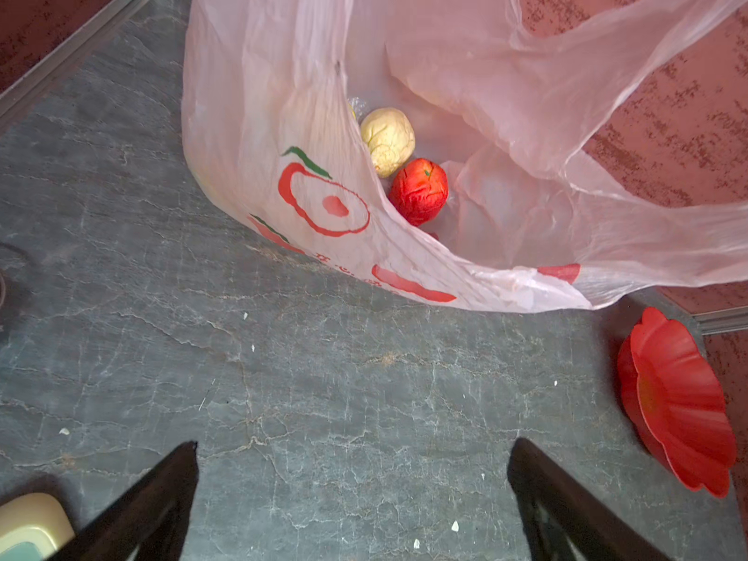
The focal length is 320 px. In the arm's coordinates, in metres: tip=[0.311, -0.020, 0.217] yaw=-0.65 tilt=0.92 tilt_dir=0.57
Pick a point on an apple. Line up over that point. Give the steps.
Apple: pixel (419, 190)
Where the gripper would land: (250, 431)
Gap right in the picture ≈ 0.155 m
Gap up in the picture ≈ 0.234 m
Picture right, in the arm's axes = (cos(yaw), sin(yaw)) = (cos(-0.65), sin(-0.65)) = (0.796, -0.605)
Picture up, in the arm's axes = (-sin(yaw), cos(yaw)) = (0.605, 0.796)
Move = gap right * picture right + gap up * picture up = 0.155 * (0.796, -0.605) + 0.234 * (0.605, 0.796) = (0.265, 0.092) m
Target = tip + move = (0.311, -0.020) + (0.265, 0.092) = (0.576, 0.072) m
Distance to move = sqrt(0.265^2 + 0.092^2) = 0.281 m
Lined up before the move (within 0.02 m)? 0.281 >= 0.02, so no
